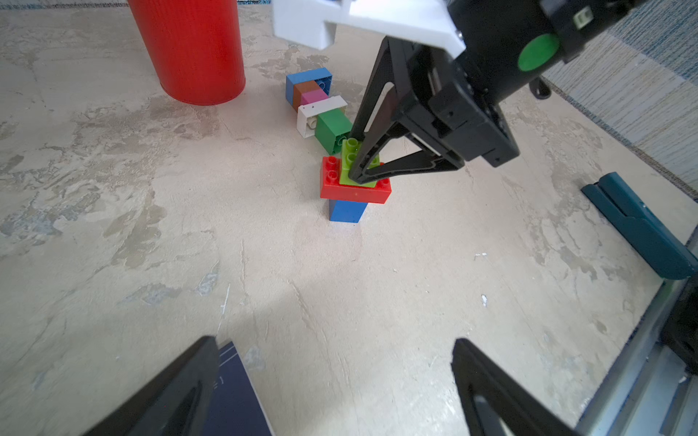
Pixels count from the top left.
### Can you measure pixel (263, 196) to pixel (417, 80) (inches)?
I get 7.2 in.

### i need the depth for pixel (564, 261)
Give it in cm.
It's 29.3 cm away.

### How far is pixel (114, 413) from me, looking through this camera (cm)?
It's 6.1 cm away.

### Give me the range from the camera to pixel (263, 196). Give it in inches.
About 10.1 in from the camera.

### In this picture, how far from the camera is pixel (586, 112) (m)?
I'd say 0.557 m.

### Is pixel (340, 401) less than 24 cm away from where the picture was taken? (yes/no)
yes

